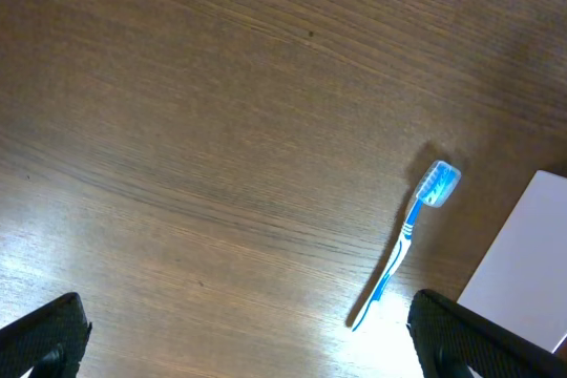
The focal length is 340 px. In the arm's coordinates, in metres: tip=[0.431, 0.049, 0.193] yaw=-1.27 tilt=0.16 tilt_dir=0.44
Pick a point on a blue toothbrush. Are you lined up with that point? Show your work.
Blue toothbrush: pixel (441, 179)
Going straight down, the gripper lands at: (256, 159)
Offset right in the image ≈ 0.151 m
Offset up in the image ≈ -0.011 m
Image right, in the arm's axes = (cos(yaw), sin(yaw)) = (cos(-1.27), sin(-1.27)) = (0.296, -0.955)
Image up, in the arm's axes = (-sin(yaw), cos(yaw)) = (0.955, 0.296)
Move = offset right × image right + offset up × image up = 0.151 × (0.296, -0.955) + (-0.011) × (0.955, 0.296) = (0.034, -0.147) m
Target = tip + move = (0.431, 0.049) + (0.034, -0.147) = (0.465, -0.098) m
Length of the move = √(0.034² + (-0.147)²) = 0.151 m
Lined up (within 0.02 m)? 0.151 ≥ 0.02, so no
